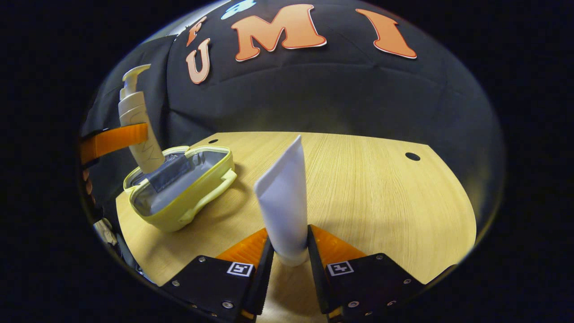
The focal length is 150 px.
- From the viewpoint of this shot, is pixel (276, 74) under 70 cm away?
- yes
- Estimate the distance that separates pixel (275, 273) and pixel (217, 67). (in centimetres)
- about 82.6 cm
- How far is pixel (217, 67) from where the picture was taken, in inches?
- about 18.3 in
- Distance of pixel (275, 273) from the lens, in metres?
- about 0.133 m
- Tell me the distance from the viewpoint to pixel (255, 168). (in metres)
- about 0.386 m
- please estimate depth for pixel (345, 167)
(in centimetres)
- about 34.1 cm
